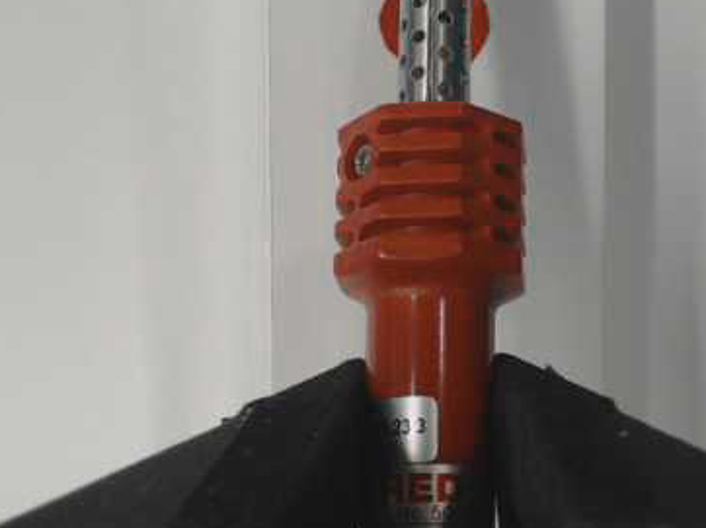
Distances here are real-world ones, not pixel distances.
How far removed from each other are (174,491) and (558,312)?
128 millimetres

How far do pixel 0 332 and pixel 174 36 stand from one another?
5.9 cm

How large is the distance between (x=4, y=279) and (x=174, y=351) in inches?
1.22

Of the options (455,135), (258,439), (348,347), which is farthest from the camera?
(348,347)

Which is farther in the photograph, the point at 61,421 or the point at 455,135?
the point at 61,421

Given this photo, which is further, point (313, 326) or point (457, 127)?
point (313, 326)

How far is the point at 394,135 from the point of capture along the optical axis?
155mm

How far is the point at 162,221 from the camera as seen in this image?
0.730ft

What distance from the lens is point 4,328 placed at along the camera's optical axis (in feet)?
0.723

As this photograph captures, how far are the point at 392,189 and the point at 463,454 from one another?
1.30 inches

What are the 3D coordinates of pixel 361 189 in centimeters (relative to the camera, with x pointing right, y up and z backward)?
(0.1, 0.9, -15.6)

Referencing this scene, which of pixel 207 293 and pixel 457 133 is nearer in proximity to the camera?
pixel 457 133

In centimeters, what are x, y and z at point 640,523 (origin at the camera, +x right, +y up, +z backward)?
(2.0, -1.8, -8.5)

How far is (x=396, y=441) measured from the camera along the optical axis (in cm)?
14.8

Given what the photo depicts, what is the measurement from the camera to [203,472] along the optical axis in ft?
0.337

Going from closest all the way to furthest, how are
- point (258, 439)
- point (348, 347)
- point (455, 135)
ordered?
point (258, 439) → point (455, 135) → point (348, 347)

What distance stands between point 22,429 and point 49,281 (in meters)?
0.026

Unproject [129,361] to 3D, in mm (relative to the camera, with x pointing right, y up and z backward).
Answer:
(-39, -17, -222)

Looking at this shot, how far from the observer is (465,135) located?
0.154m

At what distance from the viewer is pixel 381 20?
0.684 ft

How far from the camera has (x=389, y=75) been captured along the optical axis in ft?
0.701

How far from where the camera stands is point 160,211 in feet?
0.730

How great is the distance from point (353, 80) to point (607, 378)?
0.071m
